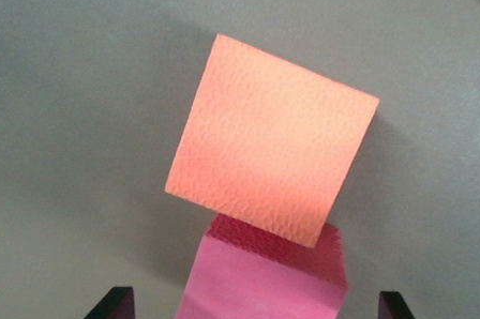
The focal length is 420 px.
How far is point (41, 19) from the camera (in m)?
0.202
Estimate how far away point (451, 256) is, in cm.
21.5
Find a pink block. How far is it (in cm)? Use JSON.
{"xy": [264, 294], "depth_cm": 16.1}
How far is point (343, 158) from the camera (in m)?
0.145
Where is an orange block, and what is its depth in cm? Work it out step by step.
Position in the image: (273, 134)
Endpoints: (191, 111), (345, 173)
Apparent size = sqrt((345 - 191)**2 + (173 - 111)**2) = 166 px
Real size ~ 5.8 cm
Distance = focal length * real size / apparent size = 420 * 5.8 / 166 = 14.7 cm
